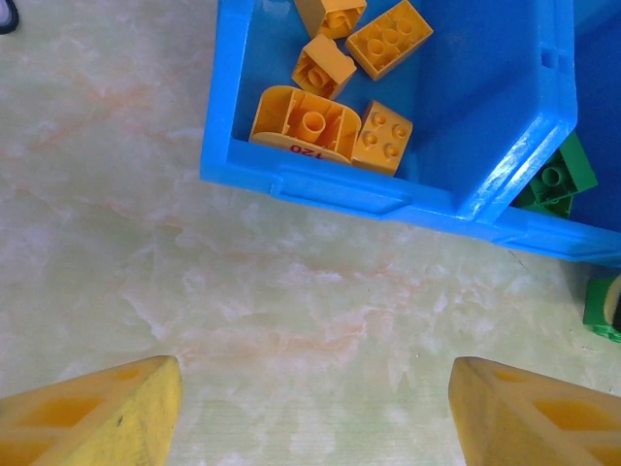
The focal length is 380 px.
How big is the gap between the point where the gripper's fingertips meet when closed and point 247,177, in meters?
0.118

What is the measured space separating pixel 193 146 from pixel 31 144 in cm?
8.7

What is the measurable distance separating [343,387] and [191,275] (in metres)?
0.114

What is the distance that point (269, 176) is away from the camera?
0.188m

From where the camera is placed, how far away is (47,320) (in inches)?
7.76

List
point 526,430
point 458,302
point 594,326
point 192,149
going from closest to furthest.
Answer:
point 526,430 → point 192,149 → point 458,302 → point 594,326

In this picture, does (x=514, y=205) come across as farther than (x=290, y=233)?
Yes

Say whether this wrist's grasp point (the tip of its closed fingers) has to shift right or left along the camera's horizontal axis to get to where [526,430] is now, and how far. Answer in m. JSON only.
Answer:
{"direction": "right", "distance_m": 0.037}

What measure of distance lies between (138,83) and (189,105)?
0.107 ft

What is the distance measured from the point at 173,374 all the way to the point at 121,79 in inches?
8.29

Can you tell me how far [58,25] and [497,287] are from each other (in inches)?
13.28

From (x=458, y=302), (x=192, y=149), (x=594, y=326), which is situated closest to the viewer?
(x=192, y=149)

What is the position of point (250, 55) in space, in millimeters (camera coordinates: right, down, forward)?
(-40, -119, 256)

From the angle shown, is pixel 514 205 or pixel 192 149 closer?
pixel 192 149

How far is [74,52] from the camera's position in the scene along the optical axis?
0.227 m

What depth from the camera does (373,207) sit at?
22.0cm

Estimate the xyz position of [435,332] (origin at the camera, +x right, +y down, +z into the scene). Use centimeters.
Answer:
(8.5, 6.8, 25.8)

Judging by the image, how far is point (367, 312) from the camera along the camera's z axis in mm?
248

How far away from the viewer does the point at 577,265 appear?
12.03 inches

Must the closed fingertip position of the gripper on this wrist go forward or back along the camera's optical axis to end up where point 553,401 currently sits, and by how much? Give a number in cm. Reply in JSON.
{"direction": "back", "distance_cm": 2.3}

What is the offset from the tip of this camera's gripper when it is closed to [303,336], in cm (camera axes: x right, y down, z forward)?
(-0.6, 3.4, 13.8)

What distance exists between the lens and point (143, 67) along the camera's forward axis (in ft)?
0.779

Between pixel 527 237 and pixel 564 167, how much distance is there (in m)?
0.064

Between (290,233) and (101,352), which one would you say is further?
(290,233)

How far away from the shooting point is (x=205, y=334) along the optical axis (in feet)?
0.713

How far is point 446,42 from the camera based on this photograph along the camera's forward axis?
0.873ft

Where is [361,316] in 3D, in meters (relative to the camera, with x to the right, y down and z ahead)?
(0.033, 0.054, 0.246)
